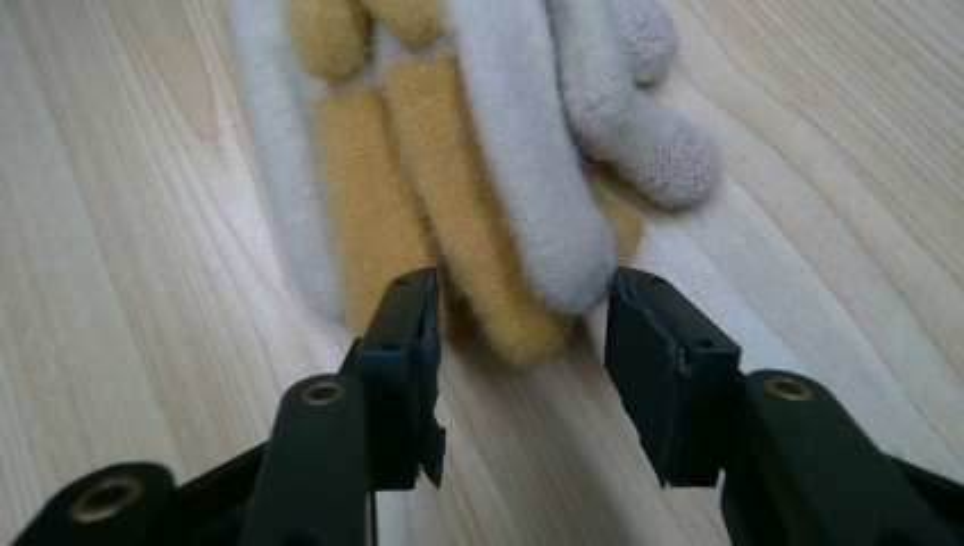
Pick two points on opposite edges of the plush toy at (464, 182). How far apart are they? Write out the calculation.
Real size ≈ 11.3 cm
Endpoints: (267, 182), (712, 182)
Size in the image = 712 − 267 = 445 px
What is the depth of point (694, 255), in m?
0.12
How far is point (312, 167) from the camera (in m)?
0.12
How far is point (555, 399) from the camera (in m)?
0.11
